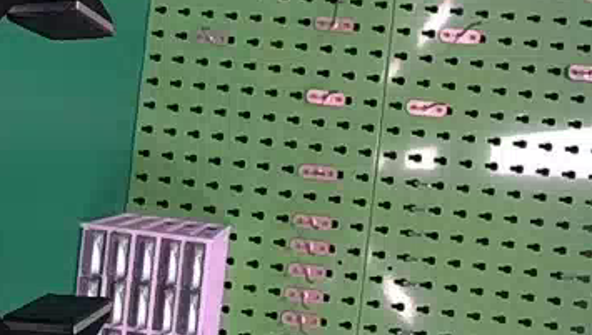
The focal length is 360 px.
<question>What is the distance between the camera and pixel (219, 227)? [inches]</question>
<answer>27.3 in.</answer>
<question>Give me the depth of pixel (169, 165). [inches]</question>
<answer>28.5 in.</answer>
<question>From this vantage point, how far off is pixel (162, 15)? [inches]</question>
<answer>28.4 in.</answer>
<question>how far is pixel (160, 132) from pixel (162, 15) in real life
[inches]</question>
<answer>9.4 in.</answer>
<question>Estimate the distance from the camera to pixel (376, 92). [inches]</question>
<answer>28.3 in.</answer>
<question>Depth estimate for pixel (179, 229), please. [inches]</question>
<answer>25.1 in.</answer>
<question>How far is pixel (219, 227) located from pixel (202, 225)? [inches]</question>
<answer>1.3 in.</answer>
